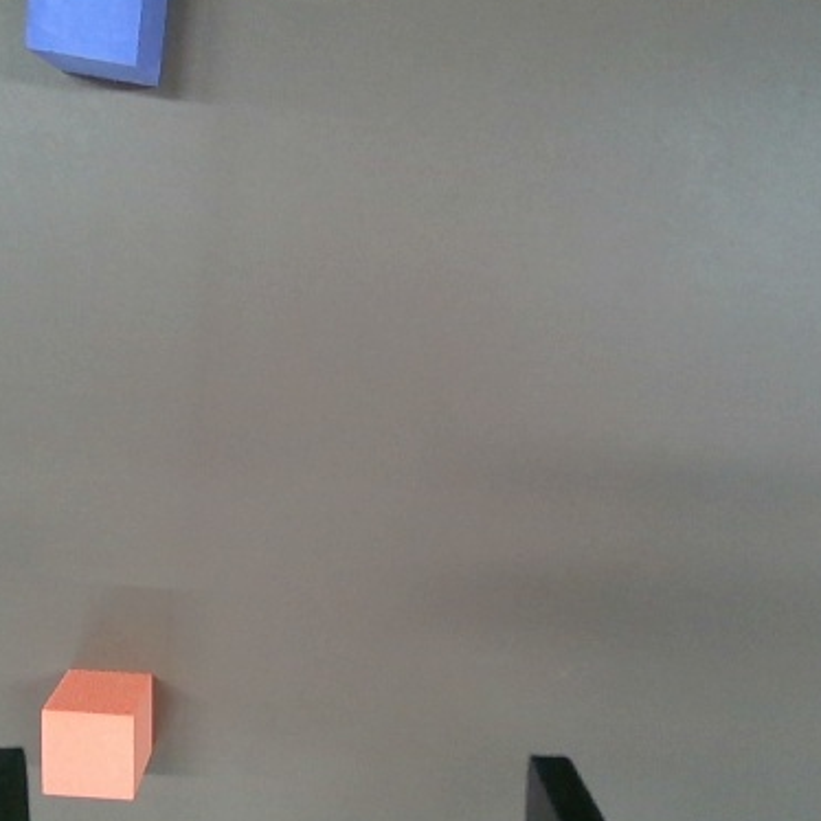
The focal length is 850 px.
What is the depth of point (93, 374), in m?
0.55
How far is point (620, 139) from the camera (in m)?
0.52
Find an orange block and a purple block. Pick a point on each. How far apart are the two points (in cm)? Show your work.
Orange block: pixel (95, 734), depth ≈ 54.7 cm
Purple block: pixel (95, 5), depth ≈ 44.6 cm
Gap in the image plane ≈ 41.9 cm
Depth gap = 54.7 - 44.6 = 10.1 cm
Straight-line distance = sqrt(gap in the image plane^2 + depth gap^2) = sqrt(41.9^2 + 10.1^2) = 43.1 cm
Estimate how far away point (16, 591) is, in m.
0.58
